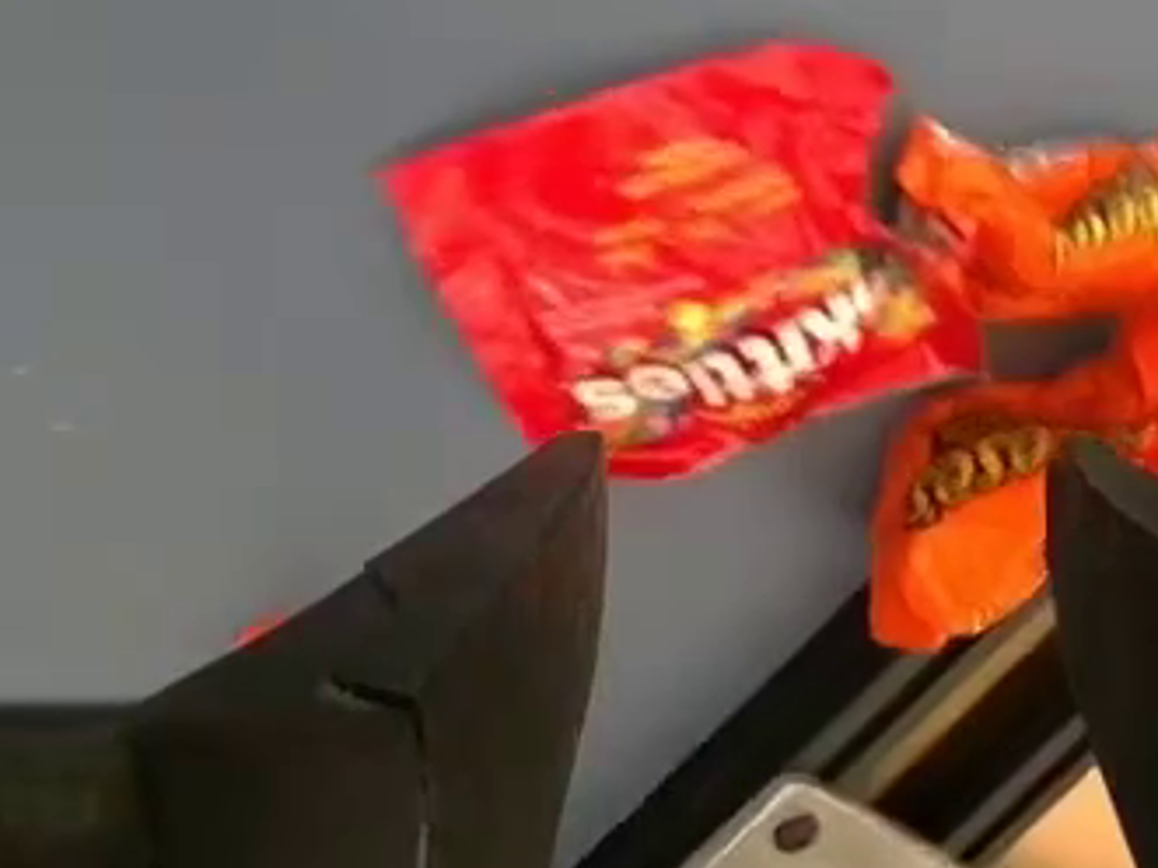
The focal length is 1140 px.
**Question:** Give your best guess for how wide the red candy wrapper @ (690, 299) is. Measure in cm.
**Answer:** 6.5 cm

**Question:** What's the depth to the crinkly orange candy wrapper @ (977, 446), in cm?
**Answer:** 19.8 cm

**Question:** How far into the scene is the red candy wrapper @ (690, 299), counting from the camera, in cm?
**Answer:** 17.3 cm

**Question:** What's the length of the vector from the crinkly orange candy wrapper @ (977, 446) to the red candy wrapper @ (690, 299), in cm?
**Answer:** 6.1 cm

